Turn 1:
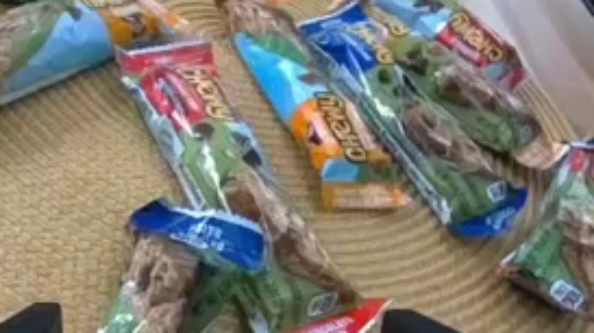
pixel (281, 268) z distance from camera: 21.3 cm
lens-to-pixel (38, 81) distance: 23.9 cm
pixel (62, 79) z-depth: 25.4 cm
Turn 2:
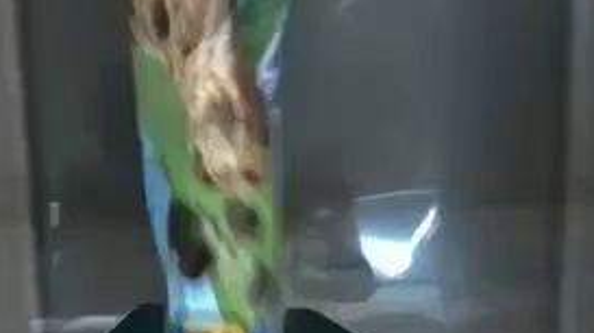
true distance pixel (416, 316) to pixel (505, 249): 2.5 cm
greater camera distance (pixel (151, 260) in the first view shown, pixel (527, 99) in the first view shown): pixel (527, 99) in the first view shown
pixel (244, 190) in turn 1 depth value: 22.6 cm
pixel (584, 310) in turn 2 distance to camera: 17.4 cm
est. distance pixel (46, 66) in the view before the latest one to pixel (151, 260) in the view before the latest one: 9.8 cm
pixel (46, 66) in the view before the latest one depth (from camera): 24.1 cm
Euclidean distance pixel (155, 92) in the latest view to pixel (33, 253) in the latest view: 5.8 cm
